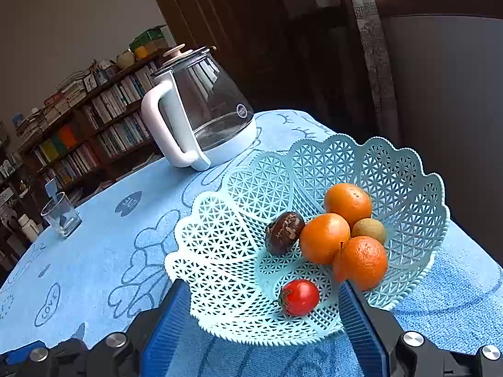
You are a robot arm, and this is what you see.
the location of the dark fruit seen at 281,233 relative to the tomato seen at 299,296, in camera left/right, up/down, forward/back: 0.9 centimetres left, 3.8 centimetres up and 4.6 centimetres forward
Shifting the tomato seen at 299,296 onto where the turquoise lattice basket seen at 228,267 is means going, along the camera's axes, 5.5 centimetres left, 0.7 centimetres up and 6.4 centimetres forward.
